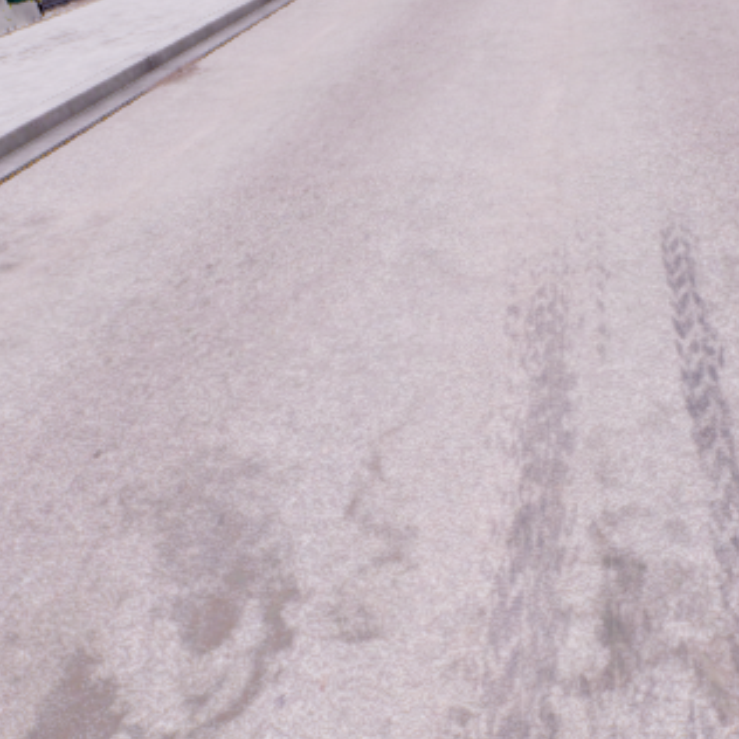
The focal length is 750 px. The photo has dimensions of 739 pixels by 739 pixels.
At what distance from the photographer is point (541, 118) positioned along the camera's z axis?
262 inches

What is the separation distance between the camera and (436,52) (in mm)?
9532

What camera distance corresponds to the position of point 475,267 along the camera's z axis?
4.57 meters

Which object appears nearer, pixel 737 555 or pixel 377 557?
pixel 737 555

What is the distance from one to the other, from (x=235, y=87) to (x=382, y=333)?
22.7 ft

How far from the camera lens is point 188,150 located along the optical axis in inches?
312

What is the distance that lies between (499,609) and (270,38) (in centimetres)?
1183

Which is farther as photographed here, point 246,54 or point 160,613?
point 246,54

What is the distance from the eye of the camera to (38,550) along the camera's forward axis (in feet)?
11.0

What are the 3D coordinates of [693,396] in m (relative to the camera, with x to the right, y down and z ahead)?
(1.45, 0.12, 3.15)

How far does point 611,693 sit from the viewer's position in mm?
2172

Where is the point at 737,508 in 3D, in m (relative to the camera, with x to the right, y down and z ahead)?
(1.37, 0.52, 2.60)

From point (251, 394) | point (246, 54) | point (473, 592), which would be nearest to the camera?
point (473, 592)

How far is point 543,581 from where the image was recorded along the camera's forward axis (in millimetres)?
2566

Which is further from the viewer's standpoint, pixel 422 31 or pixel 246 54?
pixel 246 54

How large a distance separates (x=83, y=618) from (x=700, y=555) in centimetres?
228

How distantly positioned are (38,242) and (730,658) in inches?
239

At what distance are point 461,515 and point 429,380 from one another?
37.7 inches

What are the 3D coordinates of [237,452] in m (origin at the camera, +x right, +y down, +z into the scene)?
(-0.58, 0.39, 3.60)

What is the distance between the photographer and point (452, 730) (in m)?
2.22

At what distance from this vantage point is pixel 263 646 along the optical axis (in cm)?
266

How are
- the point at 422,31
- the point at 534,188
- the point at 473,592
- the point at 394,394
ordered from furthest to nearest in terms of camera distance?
1. the point at 422,31
2. the point at 534,188
3. the point at 394,394
4. the point at 473,592

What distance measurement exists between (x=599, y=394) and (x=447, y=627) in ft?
4.46
